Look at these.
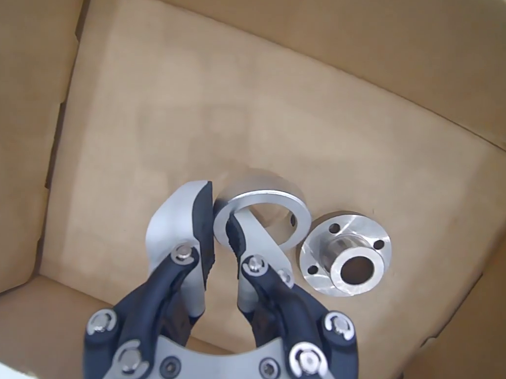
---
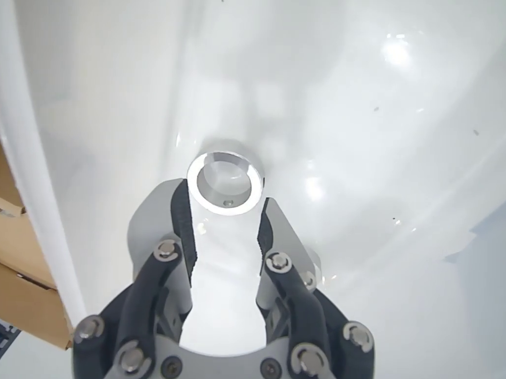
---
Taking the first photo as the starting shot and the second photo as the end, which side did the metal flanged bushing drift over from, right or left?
right
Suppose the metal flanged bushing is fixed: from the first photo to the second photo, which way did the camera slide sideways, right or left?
right
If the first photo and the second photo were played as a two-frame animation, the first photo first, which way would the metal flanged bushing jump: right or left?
left
